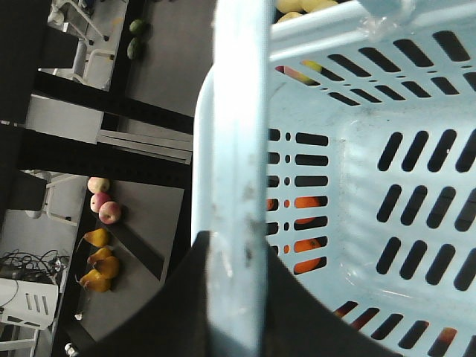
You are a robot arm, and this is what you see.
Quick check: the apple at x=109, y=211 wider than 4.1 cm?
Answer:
yes
